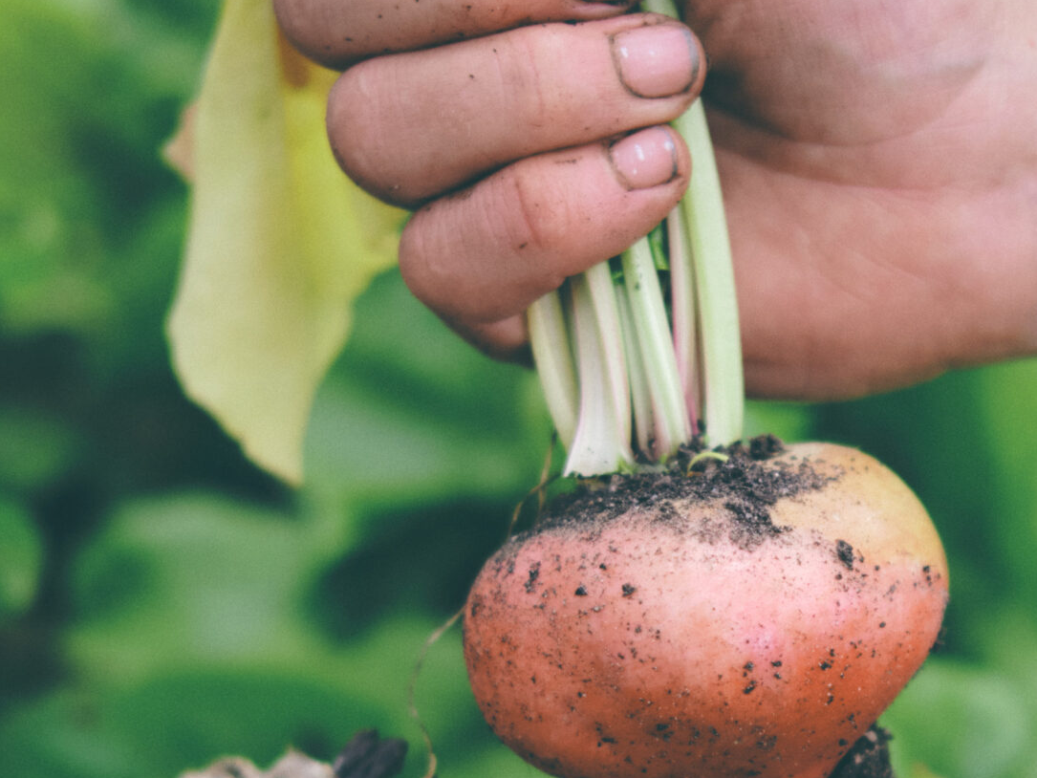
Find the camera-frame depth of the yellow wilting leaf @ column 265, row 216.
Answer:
around 27.1 centimeters
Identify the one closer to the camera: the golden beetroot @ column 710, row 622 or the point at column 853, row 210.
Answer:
the golden beetroot @ column 710, row 622
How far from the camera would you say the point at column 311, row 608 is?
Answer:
around 37.6 centimeters
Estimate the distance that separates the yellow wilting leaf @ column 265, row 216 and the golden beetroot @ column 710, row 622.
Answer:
around 10.8 centimeters
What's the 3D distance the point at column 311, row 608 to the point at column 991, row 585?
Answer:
around 14.7 centimeters
